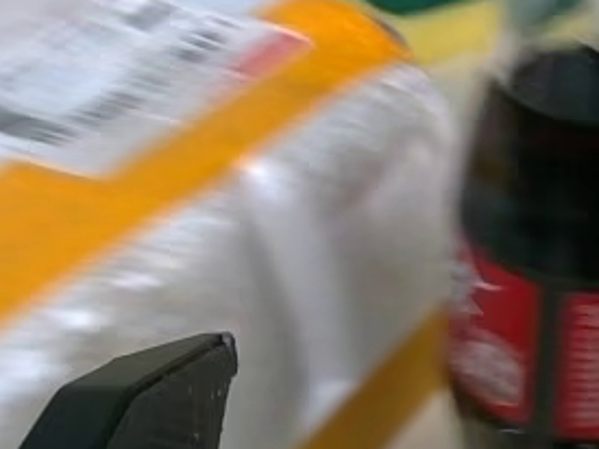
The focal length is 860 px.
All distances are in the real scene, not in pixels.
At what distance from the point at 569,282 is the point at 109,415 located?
85mm

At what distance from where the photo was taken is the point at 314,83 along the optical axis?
21.5 centimetres

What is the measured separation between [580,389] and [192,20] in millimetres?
153

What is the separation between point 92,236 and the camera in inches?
6.91

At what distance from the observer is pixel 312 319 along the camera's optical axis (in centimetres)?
20.2

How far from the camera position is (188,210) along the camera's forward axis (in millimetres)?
179

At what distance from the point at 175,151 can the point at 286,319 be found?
44mm

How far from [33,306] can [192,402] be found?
7.9 cm

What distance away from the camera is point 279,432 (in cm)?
20.3

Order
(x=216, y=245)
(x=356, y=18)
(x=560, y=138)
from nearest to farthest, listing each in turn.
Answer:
(x=560, y=138) < (x=216, y=245) < (x=356, y=18)

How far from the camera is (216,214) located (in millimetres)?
179

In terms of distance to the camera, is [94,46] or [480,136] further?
[94,46]

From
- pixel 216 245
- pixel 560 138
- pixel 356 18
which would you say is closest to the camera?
pixel 560 138

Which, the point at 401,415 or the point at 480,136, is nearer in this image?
the point at 480,136

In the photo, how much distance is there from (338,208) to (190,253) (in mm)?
41

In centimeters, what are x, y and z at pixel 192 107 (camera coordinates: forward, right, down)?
(21.0, -2.4, -2.7)

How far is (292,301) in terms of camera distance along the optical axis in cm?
19.6

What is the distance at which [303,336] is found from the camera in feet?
0.66

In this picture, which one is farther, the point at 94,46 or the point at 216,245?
the point at 94,46

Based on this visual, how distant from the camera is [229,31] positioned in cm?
23.9

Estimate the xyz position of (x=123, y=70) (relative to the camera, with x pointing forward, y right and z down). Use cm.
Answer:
(23.0, -4.3, -3.8)

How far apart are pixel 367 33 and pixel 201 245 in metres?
0.09

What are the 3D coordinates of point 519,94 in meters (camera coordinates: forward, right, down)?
(0.135, 0.035, -0.021)
